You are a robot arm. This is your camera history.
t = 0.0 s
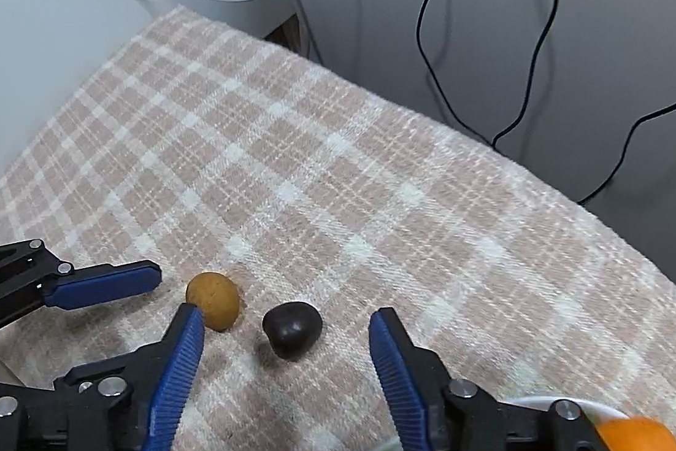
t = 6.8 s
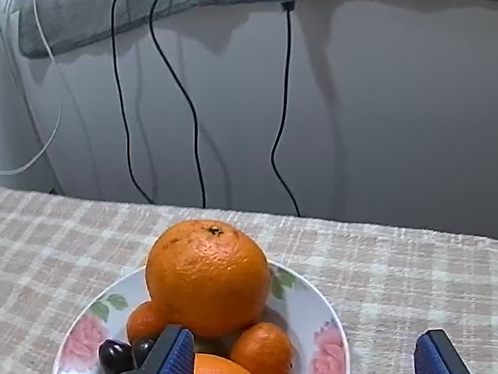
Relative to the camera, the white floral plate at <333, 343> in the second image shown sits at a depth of 9 inches.
